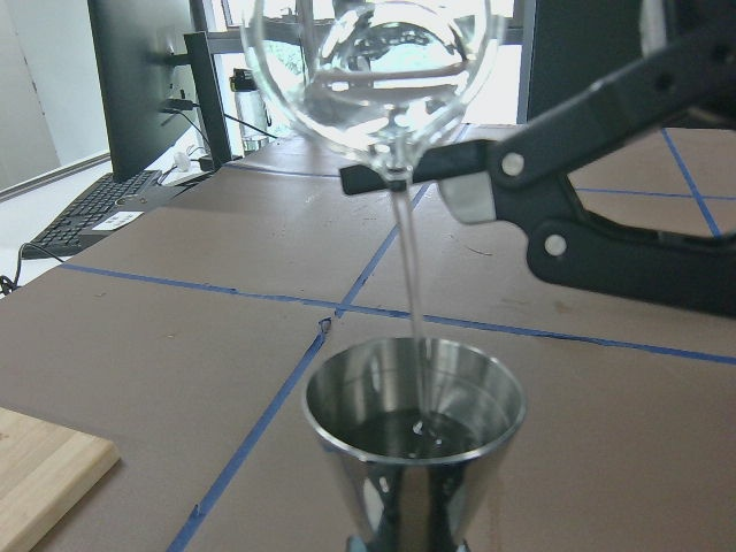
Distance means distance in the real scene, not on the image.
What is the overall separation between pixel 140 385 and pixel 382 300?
249mm

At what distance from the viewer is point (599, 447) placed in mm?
383

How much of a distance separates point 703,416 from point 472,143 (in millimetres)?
385

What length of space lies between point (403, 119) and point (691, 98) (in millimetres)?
55

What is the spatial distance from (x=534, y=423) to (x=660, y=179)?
61.1cm

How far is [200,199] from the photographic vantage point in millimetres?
880

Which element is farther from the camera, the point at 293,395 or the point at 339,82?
the point at 293,395

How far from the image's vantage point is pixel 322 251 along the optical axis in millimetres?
689

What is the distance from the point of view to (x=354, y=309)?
56.3 centimetres

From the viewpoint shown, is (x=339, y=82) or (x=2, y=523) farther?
(x=2, y=523)

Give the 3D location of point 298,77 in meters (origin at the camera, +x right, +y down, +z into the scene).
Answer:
(-0.015, -0.043, 0.115)

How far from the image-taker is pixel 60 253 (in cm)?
93.9

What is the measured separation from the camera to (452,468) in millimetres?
164

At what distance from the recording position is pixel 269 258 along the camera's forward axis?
0.678m

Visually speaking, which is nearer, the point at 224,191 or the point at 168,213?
the point at 168,213

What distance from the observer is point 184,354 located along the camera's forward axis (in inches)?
20.04

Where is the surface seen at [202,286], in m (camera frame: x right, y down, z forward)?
(-0.193, 0.009, 0.622)
